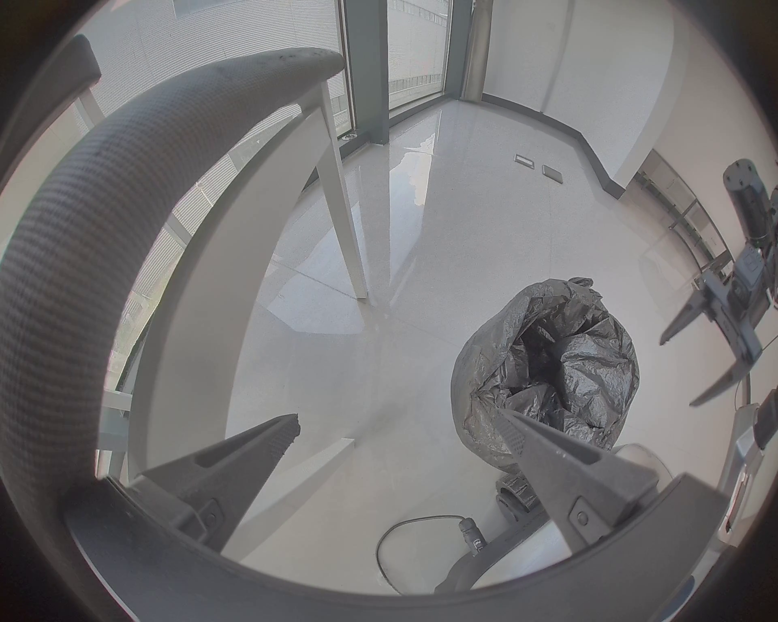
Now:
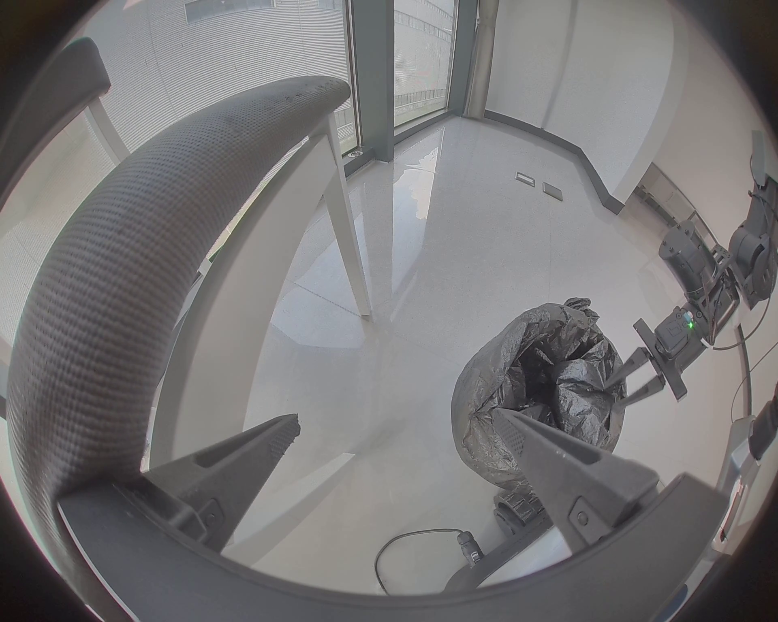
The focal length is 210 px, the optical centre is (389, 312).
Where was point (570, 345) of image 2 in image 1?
[574, 323]
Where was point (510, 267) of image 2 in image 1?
[510, 248]
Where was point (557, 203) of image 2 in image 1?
[557, 185]
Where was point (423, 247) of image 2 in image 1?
[420, 229]
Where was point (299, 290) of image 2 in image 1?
[295, 275]
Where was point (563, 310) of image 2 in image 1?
[567, 285]
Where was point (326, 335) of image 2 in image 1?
[323, 319]
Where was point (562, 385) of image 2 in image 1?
[567, 363]
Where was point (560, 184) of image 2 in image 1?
[559, 167]
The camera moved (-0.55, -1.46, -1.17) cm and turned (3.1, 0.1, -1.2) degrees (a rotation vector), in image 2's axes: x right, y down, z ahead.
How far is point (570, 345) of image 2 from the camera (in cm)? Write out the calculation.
In image 1: (574, 323)
Lens distortion: too large to triangulate
Depth ≈ 23.6 cm
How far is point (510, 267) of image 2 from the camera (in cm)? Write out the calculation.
In image 1: (510, 248)
Lens distortion: too large to triangulate
Depth ≈ 59.1 cm
